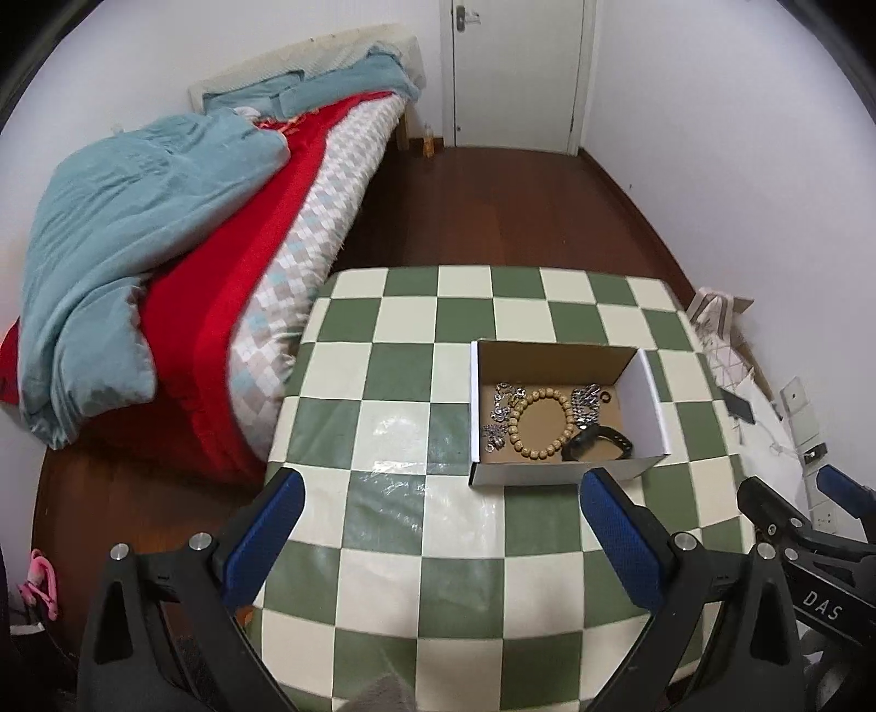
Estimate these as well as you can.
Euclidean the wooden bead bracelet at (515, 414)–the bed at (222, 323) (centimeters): 36
